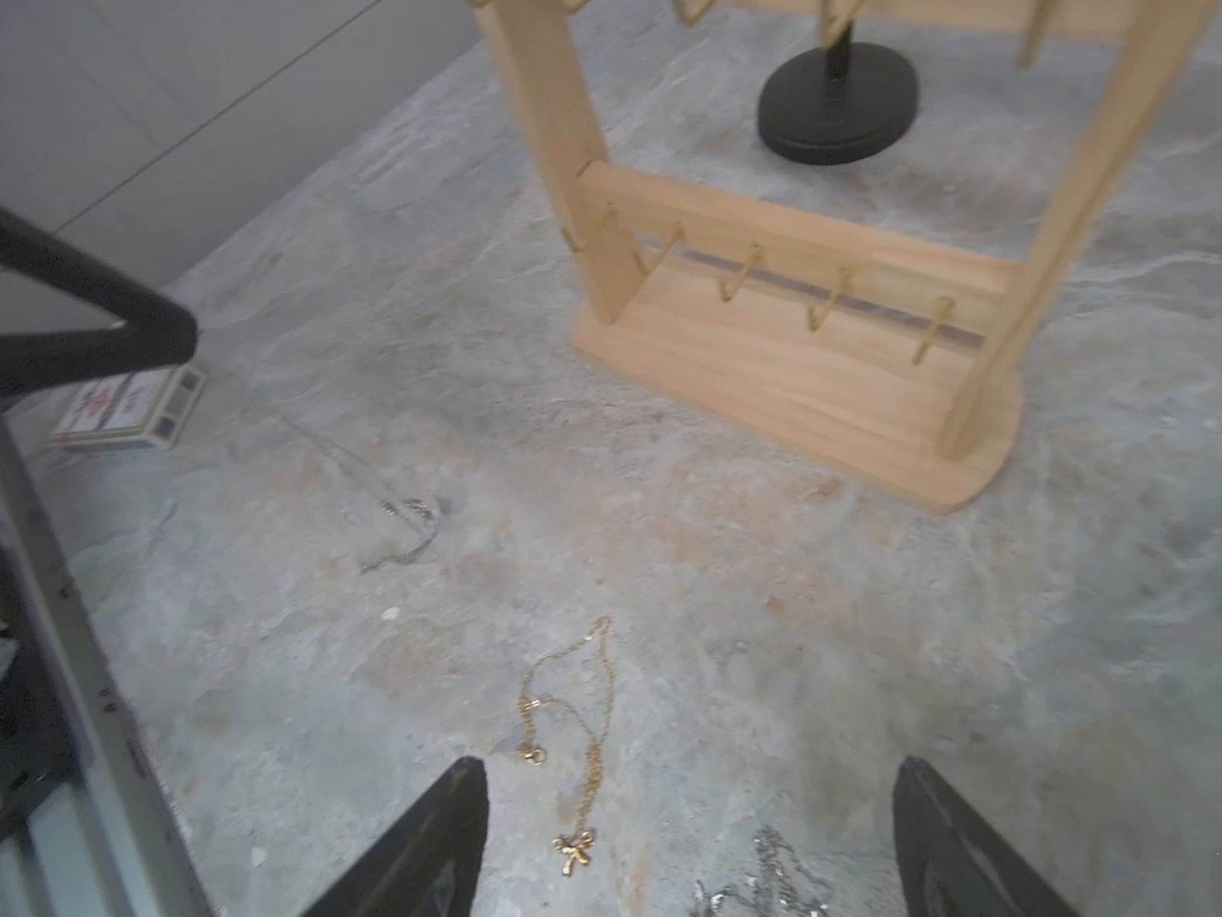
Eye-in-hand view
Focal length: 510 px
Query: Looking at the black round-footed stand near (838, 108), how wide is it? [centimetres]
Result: 12.3 centimetres
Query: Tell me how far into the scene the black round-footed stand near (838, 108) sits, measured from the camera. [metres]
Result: 0.374 metres
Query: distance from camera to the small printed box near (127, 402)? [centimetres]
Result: 37.5 centimetres
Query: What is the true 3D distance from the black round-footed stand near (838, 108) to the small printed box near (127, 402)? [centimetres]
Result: 55.7 centimetres
